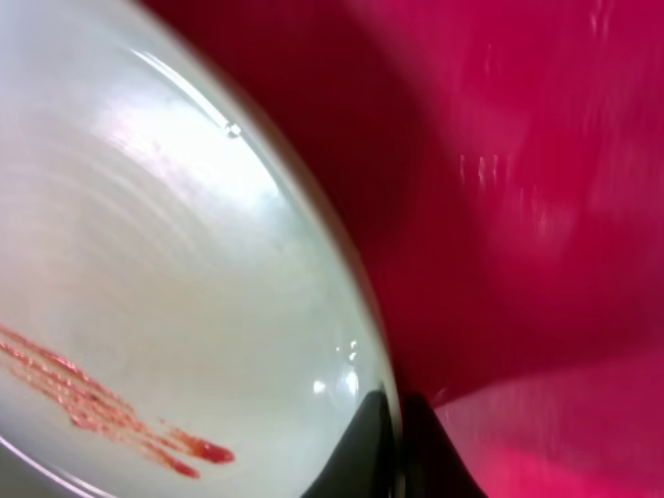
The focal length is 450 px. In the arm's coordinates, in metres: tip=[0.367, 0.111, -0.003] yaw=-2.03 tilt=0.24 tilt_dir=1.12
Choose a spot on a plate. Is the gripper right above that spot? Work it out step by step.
Plate: pixel (122, 277)
Going straight down, the gripper lands at: (405, 381)
Gap right in the image ≈ -0.071 m
Gap up in the image ≈ 0.019 m
Image right, in the arm's axes = (cos(yaw), sin(yaw)) = (cos(-2.03), sin(-2.03)) = (-0.443, -0.896)
Image up, in the arm's axes = (-sin(yaw), cos(yaw)) = (0.896, -0.443)
Move = gap right · image right + gap up · image up = -0.071 · (-0.443, -0.896) + 0.019 · (0.896, -0.443) = (0.048, 0.055) m
New position = tip + move = (0.367, 0.111) + (0.048, 0.055) = (0.415, 0.166) m
Distance to move = √(0.048² + 0.055²) = 0.073 m
Lined up (within 0.02 m)? 0.073 ≥ 0.02, so no
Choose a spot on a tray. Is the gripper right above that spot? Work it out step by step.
Tray: pixel (621, 208)
Going straight down, the gripper lands at: (405, 381)
Gap right in the image ≈ 0.036 m
Gap up in the image ≈ 0.046 m
Image right, in the arm's axes = (cos(yaw), sin(yaw)) = (cos(-2.03), sin(-2.03)) = (-0.443, -0.896)
Image up, in the arm's axes = (-sin(yaw), cos(yaw)) = (0.896, -0.443)
Move = gap right · image right + gap up · image up = 0.036 · (-0.443, -0.896) + 0.046 · (0.896, -0.443) = (0.025, -0.053) m
New position = tip + move = (0.367, 0.111) + (0.025, -0.053) = (0.392, 0.058) m
Distance to move = √(0.025² + (-0.053)²) = 0.059 m
Lined up (within 0.02 m)? 0.059 ≥ 0.02, so no
